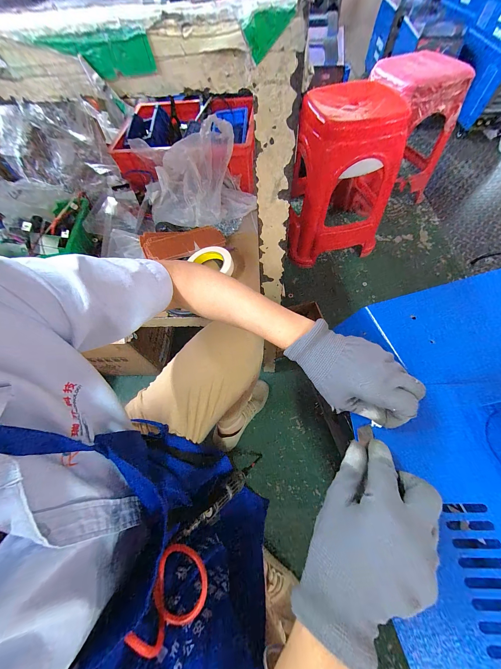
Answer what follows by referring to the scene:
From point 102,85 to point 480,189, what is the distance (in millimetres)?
1748

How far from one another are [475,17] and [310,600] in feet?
9.137

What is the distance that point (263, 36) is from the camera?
0.554 feet

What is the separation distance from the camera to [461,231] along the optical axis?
3.568 feet

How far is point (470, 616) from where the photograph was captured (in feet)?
0.642

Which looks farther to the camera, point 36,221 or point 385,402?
point 36,221

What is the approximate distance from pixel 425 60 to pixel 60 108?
1.322 metres

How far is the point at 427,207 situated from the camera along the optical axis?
1.158 metres

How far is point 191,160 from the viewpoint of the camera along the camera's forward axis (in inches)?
22.75

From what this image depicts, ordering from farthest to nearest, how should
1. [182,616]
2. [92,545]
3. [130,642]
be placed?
[182,616]
[130,642]
[92,545]

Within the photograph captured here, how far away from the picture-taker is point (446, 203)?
1.166 m

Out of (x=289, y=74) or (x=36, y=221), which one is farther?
(x=36, y=221)

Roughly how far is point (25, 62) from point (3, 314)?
20.3 centimetres

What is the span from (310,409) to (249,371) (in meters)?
0.403

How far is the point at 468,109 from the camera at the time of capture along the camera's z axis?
1277 millimetres

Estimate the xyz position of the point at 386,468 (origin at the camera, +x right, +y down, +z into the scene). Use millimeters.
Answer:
(124, 122, 215)

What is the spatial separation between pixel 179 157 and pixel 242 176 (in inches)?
6.80

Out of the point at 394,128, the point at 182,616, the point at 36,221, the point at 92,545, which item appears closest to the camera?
the point at 92,545

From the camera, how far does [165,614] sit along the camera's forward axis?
1.096ft

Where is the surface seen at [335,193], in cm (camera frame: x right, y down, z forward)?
(38.7, -64.2, 106.6)

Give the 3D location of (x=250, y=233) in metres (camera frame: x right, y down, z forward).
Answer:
(0.001, -0.265, 0.616)

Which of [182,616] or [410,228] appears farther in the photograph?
[410,228]

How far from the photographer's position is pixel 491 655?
185mm
